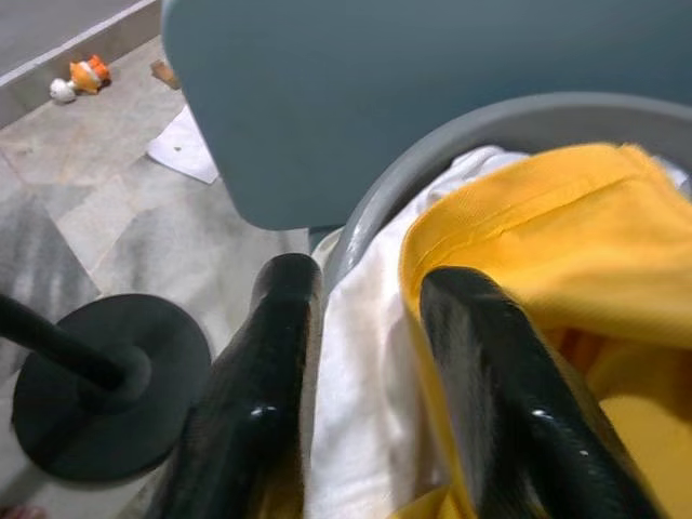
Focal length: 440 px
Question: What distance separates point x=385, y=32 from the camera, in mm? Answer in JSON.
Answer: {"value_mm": 231}

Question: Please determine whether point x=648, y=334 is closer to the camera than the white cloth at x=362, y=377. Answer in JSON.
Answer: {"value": true}

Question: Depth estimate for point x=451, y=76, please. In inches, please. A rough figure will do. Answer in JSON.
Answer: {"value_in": 10}

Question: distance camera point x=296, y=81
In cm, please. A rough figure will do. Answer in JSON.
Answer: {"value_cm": 24}

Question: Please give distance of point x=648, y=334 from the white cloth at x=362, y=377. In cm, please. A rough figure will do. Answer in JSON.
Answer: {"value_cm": 8}

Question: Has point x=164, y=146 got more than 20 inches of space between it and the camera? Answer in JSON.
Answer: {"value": true}

